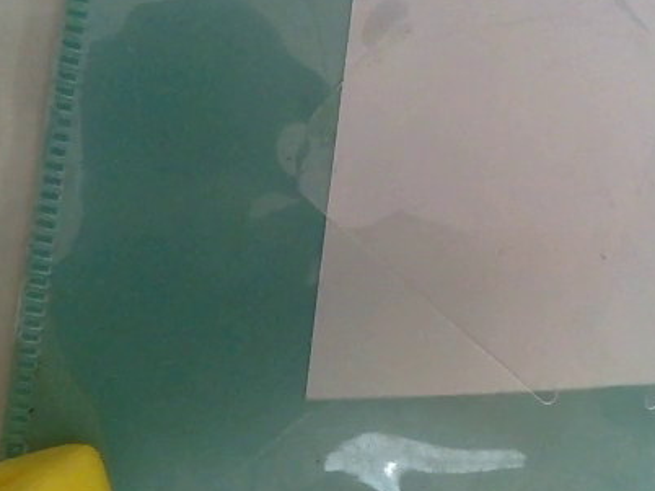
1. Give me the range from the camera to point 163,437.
4.1 in
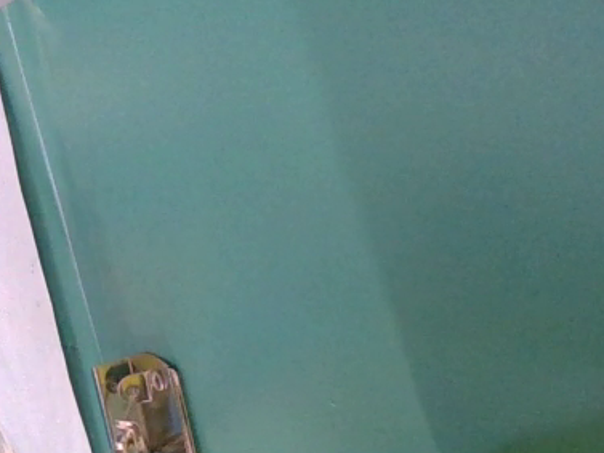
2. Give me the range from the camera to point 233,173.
4.7 in
